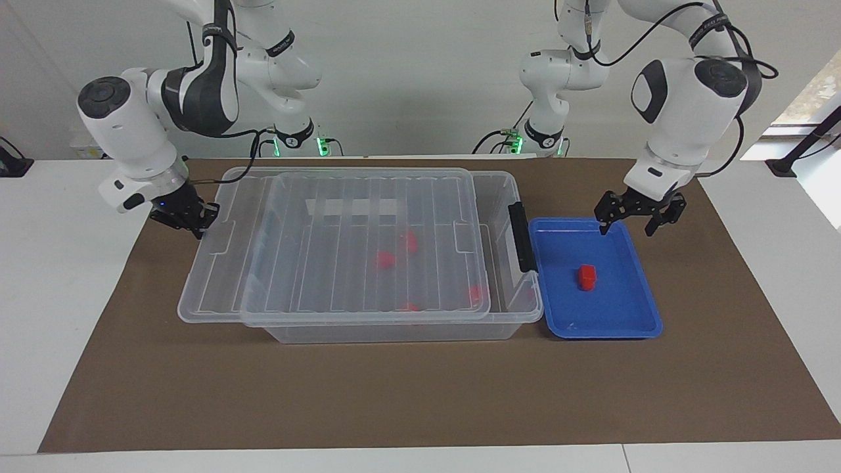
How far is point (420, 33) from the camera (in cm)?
156.1
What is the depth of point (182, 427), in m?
0.796
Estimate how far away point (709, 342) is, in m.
0.922
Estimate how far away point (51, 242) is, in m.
1.042
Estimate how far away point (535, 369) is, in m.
0.878
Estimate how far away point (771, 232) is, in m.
1.119
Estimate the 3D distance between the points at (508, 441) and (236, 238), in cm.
68.5
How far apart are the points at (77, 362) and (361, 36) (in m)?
1.352
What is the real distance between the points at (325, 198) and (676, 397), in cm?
86.9
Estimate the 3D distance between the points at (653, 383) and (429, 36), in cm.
137.9
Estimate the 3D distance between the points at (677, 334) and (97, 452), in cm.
123.2
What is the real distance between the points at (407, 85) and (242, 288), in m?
1.267
